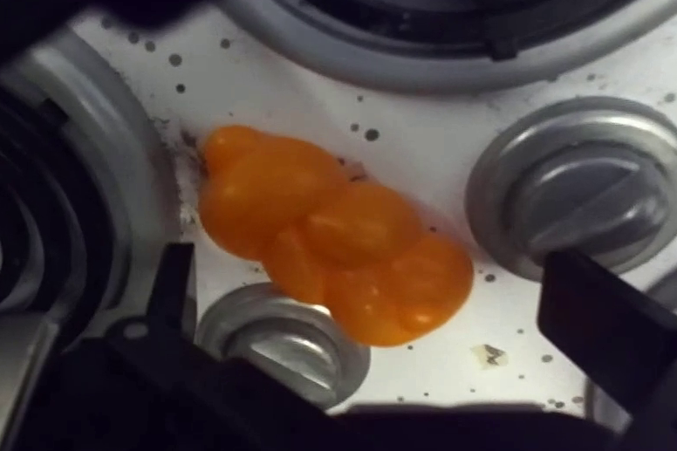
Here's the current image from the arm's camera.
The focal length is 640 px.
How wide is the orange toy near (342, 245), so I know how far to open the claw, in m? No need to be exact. It measures about 0.03 meters.
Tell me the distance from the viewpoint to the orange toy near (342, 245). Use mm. I'd say 153 millimeters.
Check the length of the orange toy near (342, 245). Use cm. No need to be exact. Around 8 centimeters, longest side.
